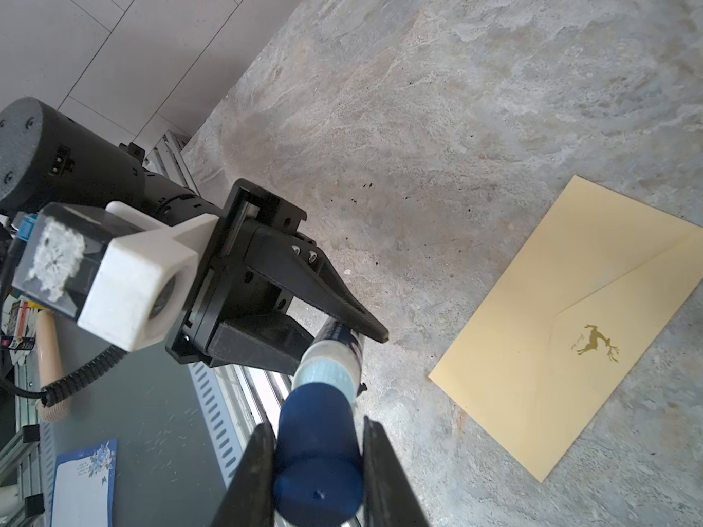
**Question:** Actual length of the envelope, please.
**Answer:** The estimated length of the envelope is 22.1 centimetres.

